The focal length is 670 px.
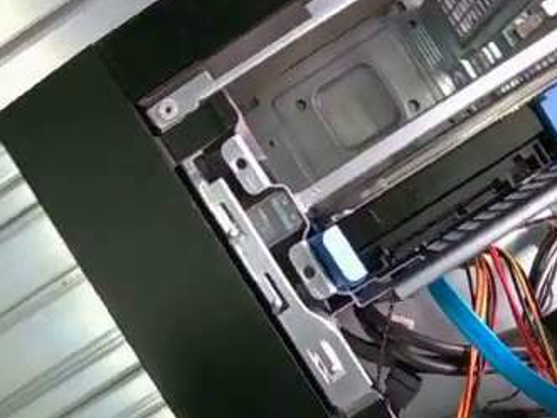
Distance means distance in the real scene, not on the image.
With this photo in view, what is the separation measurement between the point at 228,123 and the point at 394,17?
7.63 inches

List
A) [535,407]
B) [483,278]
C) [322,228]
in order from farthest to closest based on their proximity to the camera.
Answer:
[535,407]
[483,278]
[322,228]

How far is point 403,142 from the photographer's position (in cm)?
19.1

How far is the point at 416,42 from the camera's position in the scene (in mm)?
341

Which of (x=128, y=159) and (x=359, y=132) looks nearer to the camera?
(x=128, y=159)

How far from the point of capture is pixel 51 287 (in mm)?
352

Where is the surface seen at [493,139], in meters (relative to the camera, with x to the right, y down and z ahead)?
(0.061, -0.020, 0.191)

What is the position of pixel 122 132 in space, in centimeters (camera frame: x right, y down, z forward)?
(-4.1, -2.0, 17.4)

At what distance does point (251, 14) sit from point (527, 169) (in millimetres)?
89

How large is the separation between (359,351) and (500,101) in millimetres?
131

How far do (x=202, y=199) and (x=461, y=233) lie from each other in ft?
0.253

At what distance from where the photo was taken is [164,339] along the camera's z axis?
17.4 centimetres

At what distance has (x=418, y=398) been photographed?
332 mm

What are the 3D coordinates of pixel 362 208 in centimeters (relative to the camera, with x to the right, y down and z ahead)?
(2.4, 0.0, 19.2)

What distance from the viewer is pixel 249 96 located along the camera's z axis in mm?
337

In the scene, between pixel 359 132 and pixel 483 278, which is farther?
pixel 359 132

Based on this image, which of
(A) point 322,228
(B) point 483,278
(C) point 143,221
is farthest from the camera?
(B) point 483,278

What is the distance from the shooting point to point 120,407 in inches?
13.72

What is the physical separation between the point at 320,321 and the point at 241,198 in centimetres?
4.3

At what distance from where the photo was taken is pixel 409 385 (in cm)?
27.5

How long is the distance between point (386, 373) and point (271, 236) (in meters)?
0.119

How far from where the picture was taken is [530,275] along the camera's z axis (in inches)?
12.26

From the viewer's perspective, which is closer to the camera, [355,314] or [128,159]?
[128,159]
